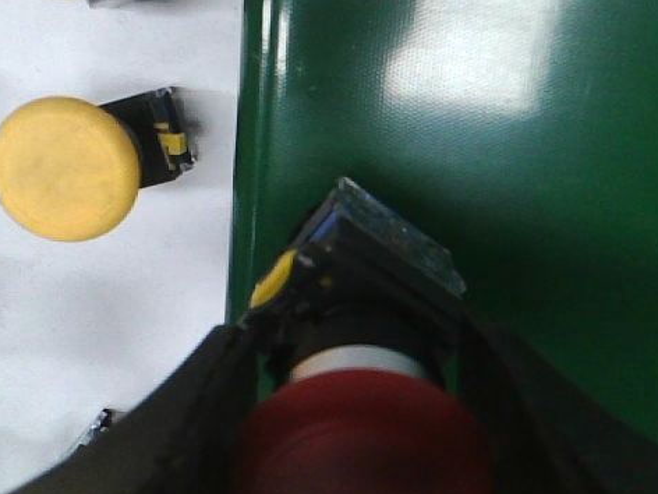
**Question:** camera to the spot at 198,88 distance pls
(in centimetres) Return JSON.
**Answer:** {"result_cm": 24.5}

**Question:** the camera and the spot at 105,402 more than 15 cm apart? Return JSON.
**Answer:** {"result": true}

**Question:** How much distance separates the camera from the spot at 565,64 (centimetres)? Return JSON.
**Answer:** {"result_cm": 17.3}

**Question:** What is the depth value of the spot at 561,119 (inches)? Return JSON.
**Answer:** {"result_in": 7.0}

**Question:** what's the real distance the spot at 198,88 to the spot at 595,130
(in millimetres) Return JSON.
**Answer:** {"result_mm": 138}

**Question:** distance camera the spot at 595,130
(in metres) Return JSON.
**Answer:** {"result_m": 0.178}

